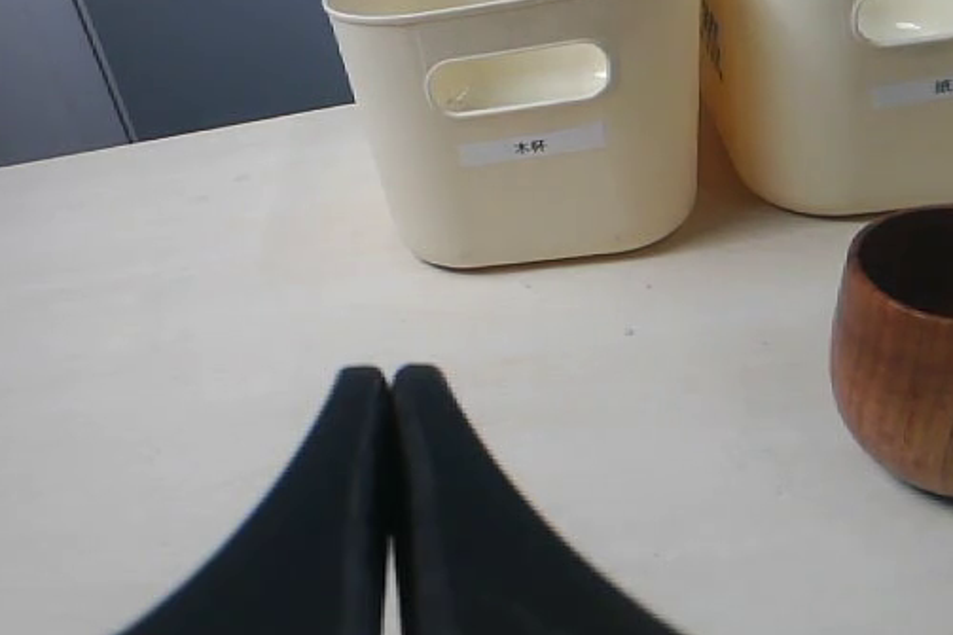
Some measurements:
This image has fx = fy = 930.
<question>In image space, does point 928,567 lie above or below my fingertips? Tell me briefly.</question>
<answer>Point 928,567 appears below the fingertips in the photo.</answer>
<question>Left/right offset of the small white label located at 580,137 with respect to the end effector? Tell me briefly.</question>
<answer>Best guess: 3.8 inches to the right.</answer>
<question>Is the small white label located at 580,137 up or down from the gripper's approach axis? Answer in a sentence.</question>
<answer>Move the gripper down.</answer>
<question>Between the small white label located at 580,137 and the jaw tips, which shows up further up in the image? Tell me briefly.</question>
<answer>In the image, the small white label located at 580,137 appears further up.</answer>
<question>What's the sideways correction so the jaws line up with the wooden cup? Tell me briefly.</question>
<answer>Approximately 6.4 inches to the right.</answer>
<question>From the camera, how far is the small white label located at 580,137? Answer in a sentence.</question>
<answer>Its depth is about 17.8 inches.</answer>
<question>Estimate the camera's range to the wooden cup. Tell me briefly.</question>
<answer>Depth: 11.6 inches.</answer>
